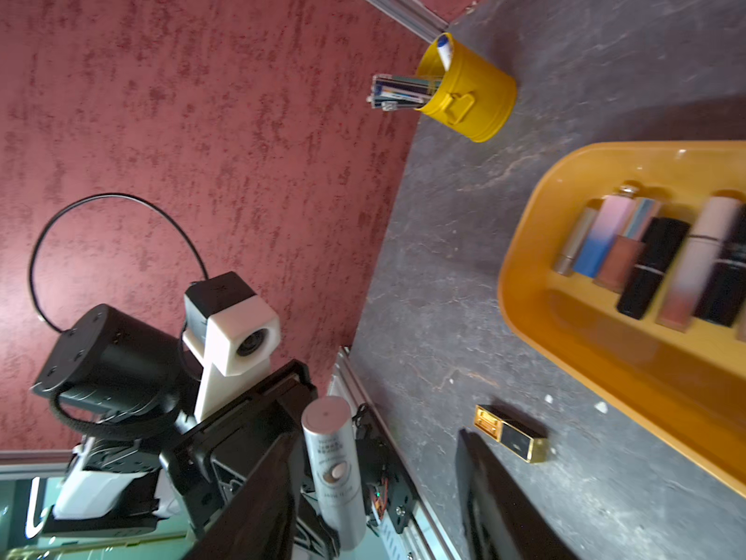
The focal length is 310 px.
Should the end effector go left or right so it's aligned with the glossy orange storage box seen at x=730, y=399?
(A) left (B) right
B
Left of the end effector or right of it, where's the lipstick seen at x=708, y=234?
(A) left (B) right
B
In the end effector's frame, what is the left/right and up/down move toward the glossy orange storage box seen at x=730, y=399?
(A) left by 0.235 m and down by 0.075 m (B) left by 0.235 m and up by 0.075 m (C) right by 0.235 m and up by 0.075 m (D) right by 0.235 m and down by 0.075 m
D
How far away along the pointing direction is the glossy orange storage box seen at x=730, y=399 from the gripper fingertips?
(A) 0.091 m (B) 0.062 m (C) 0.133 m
A
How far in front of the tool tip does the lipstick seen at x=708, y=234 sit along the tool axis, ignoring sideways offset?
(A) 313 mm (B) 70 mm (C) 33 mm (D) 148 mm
D
